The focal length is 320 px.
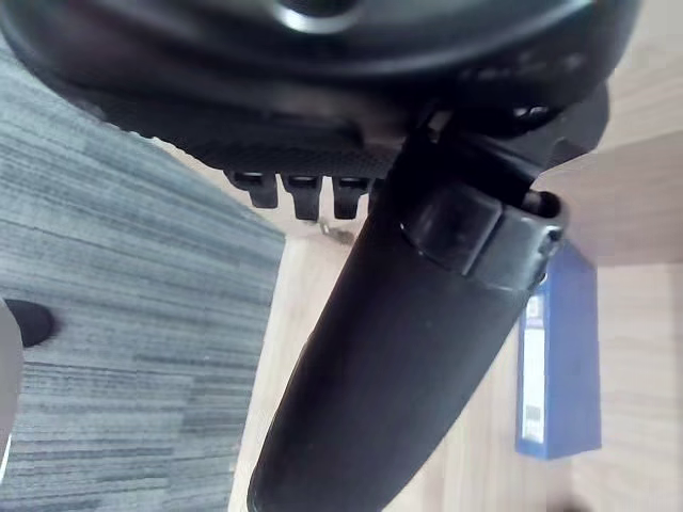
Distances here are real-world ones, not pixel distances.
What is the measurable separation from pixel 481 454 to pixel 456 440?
0.139 feet

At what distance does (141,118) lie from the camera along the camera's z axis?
0.169 feet

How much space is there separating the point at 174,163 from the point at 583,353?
29.41 inches

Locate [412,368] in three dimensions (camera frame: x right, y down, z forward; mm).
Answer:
(9, 15, 49)

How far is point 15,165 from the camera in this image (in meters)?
0.448

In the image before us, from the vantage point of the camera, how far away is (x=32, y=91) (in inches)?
18.22

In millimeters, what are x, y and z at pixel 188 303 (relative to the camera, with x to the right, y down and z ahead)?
(-301, 56, 587)

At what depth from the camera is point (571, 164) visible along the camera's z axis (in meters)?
0.319

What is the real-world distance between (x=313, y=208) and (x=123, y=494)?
623 mm

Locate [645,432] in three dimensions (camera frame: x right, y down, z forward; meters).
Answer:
(0.437, 0.239, 0.471)

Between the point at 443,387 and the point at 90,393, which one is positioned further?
the point at 90,393

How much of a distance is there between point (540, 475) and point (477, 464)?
179 mm

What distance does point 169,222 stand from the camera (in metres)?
0.575

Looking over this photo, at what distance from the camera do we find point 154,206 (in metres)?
0.562

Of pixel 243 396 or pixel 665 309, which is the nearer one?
pixel 665 309

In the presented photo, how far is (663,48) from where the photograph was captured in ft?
0.682

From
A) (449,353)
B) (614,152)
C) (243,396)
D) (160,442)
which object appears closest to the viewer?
(449,353)

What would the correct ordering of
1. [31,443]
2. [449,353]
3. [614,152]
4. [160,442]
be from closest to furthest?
1. [449,353]
2. [614,152]
3. [31,443]
4. [160,442]

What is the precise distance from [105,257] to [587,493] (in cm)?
84.7

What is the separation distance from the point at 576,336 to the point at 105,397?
71.5cm

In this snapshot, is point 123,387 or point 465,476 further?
point 123,387

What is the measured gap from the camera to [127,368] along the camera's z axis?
520 millimetres

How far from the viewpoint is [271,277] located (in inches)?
27.55
